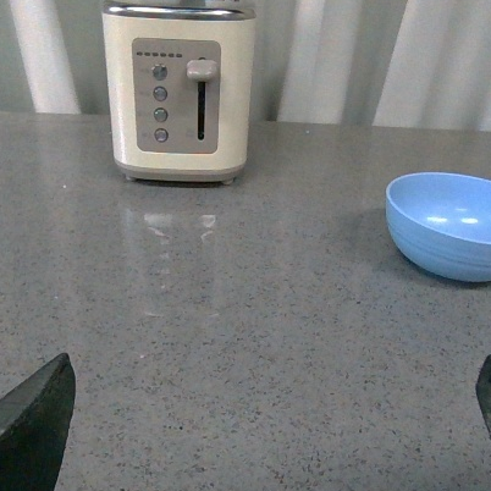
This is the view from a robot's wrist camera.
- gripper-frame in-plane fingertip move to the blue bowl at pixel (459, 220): right 21.2cm and down 11.8cm
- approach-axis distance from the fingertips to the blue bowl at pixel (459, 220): 33.8cm
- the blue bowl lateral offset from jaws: right 21.2cm
